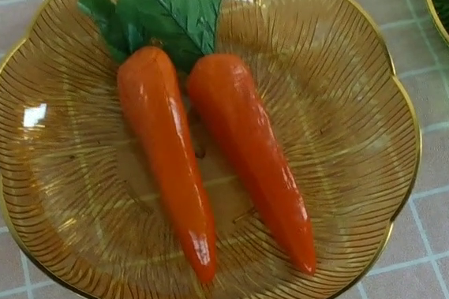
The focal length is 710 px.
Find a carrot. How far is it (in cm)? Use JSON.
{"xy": [151, 104], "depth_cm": 40.5}
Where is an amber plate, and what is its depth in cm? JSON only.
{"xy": [78, 195], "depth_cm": 43.1}
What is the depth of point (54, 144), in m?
0.439
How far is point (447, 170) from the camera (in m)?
0.443
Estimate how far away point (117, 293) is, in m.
0.391
